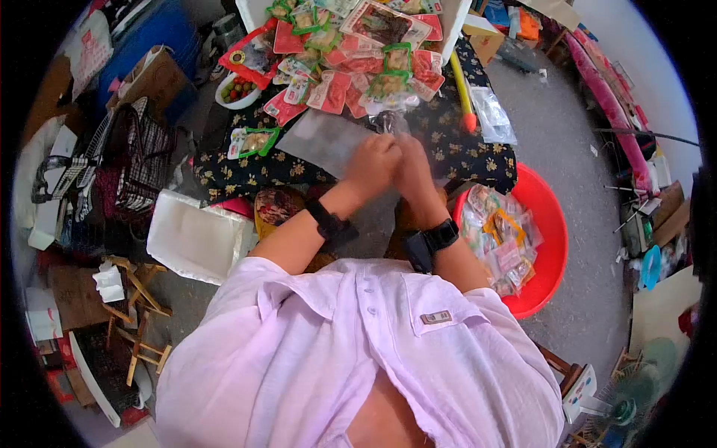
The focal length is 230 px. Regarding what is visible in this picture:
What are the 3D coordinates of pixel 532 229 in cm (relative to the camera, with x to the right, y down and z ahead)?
(85.7, 2.5, 89.7)

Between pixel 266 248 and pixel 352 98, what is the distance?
39.1cm

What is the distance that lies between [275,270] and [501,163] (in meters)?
0.531

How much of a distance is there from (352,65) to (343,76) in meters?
0.040

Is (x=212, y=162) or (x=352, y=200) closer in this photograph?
(x=352, y=200)

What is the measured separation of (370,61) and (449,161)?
1.050 feet

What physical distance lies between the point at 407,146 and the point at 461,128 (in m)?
0.251

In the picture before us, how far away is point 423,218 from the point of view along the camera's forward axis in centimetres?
34.8

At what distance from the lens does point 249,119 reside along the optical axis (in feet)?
1.567

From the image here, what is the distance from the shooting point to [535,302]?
29.60 inches

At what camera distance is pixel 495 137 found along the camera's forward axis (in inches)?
17.74

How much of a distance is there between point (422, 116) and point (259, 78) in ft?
1.315

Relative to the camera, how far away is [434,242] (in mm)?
336

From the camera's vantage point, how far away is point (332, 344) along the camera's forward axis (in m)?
0.182

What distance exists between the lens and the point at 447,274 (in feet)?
1.106

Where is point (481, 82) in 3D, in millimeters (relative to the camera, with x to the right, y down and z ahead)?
(360, -422, 513)

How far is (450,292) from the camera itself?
26.4 cm

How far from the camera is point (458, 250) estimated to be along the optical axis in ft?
1.099

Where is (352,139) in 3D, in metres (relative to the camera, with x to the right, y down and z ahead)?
(-0.016, -0.182, 0.464)
